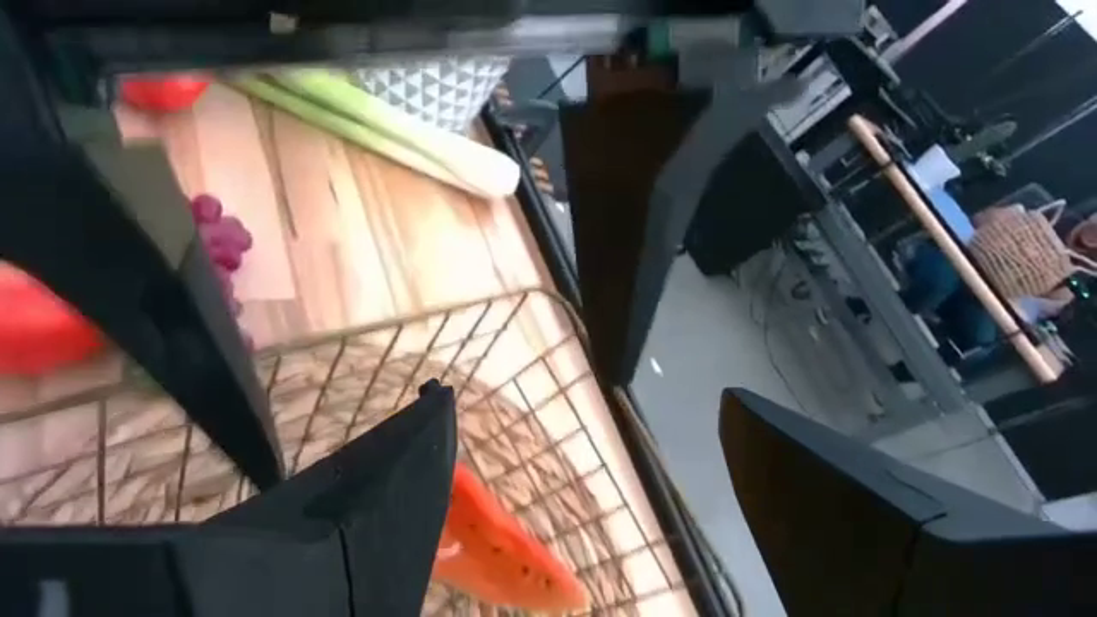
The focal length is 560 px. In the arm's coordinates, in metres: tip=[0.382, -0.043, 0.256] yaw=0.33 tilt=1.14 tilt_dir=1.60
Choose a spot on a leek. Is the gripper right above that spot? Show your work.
Leek: pixel (386, 122)
Spot straight below the gripper: below the image
Gap right in the image ≈ -0.033 m
Gap up in the image ≈ 0.378 m
Image right, in the arm's axes = (cos(yaw), sin(yaw)) = (cos(0.33), sin(0.33)) = (0.946, 0.324)
Image up, in the arm's axes = (-sin(yaw), cos(yaw)) = (-0.324, 0.946)
Move = gap right · image right + gap up · image up = -0.033 · (0.946, 0.324) + 0.378 · (-0.324, 0.946) = (-0.154, 0.347) m
Target = tip + move = (0.382, -0.043) + (-0.154, 0.347) = (0.228, 0.304) m
Distance to move = √((-0.154)² + 0.347²) = 0.380 m
Lined up (within 0.02 m)? 0.380 ≥ 0.02, so no
